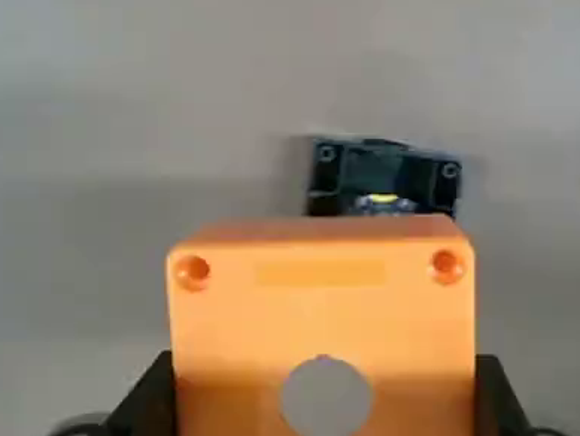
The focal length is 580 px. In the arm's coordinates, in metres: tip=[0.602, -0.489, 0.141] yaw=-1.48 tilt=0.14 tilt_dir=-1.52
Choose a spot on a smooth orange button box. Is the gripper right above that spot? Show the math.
Smooth orange button box: at (333, 311)
Going straight down, the gripper lands at: (332, 370)
Error right in the image ~ -0.001 m
Error up in the image ~ 0.024 m
Image right, in the arm's axes = (cos(yaw), sin(yaw)) = (cos(-1.48), sin(-1.48)) = (0.091, -0.996)
Image up, in the arm's axes = (-sin(yaw), cos(yaw)) = (0.996, 0.091)
Move = error right * image right + error up * image up = -0.001 * (0.091, -0.996) + 0.024 * (0.996, 0.091) = (0.024, 0.003) m
Target = tip + move = (0.602, -0.489) + (0.024, 0.003) = (0.626, -0.486) m
Length of the move = sqrt(0.024**2 + 0.003**2) = 0.024 m
Lined up (within 0.02 m)? 0.024 >= 0.02, so no
